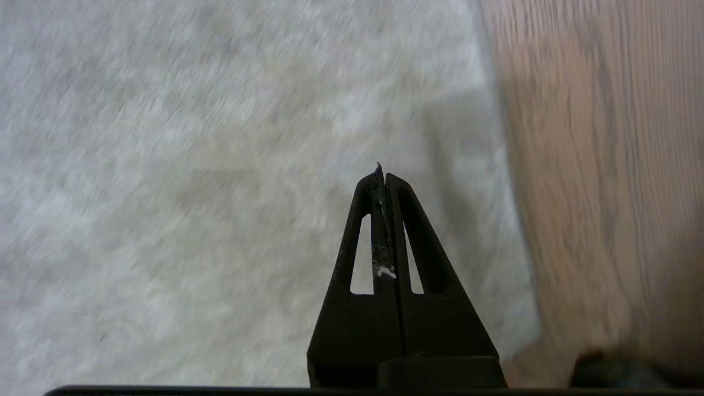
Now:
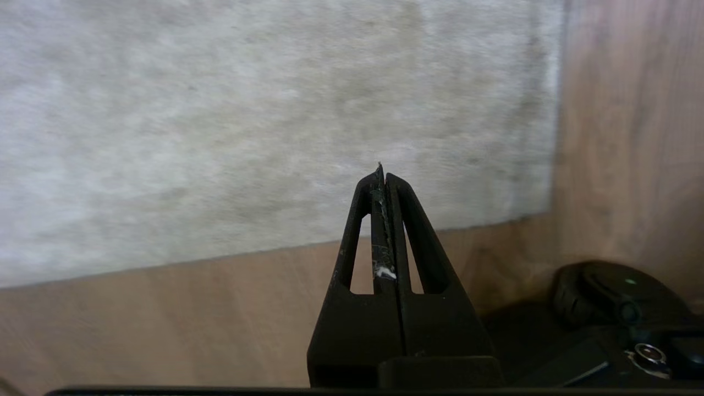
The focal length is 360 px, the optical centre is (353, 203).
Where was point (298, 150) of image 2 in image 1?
[251, 359]
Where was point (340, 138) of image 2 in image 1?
[294, 335]
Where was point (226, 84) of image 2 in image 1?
[143, 322]
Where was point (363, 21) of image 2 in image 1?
[284, 219]
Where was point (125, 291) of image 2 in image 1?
out of view
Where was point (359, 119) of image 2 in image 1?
[310, 311]
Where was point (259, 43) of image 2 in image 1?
[168, 272]
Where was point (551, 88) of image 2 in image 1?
[509, 223]
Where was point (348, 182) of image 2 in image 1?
hidden
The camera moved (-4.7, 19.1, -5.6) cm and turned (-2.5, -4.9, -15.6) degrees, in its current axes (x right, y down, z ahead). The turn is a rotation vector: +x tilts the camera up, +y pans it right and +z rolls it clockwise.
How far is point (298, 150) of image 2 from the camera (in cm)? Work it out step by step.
In image 1: (251, 359)
Lens distortion: small
Corrected for the turn = (251, 359) rotated by (2.5, 4.9, 15.6) degrees = (250, 310)
Parallax in y = 310 - 150 = 160 px
Pixels from centre = 310 - 203 = 107 px
Depth = (focal length * move down - pixels from centre * move ahead) / parallax = (360 * 19.1 - 107 * (-5.6)) / 160 = (6876 - (-599.2)) / 160 = 7475.2 / 160 = 46.7 cm
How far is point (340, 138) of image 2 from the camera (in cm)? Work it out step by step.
In image 1: (294, 335)
Lens distortion: small
Corrected for the turn = (294, 335) rotated by (2.5, 4.9, 15.6) degrees = (295, 300)
Parallax in y = 300 - 138 = 162 px
Pixels from centre = 300 - 203 = 97 px
Depth = (focal length * move down - pixels from centre * move ahead) / parallax = (360 * 19.1 - 97 * (-5.6)) / 162 = (6876 - (-543.2)) / 162 = 7419.2 / 162 = 45.8 cm
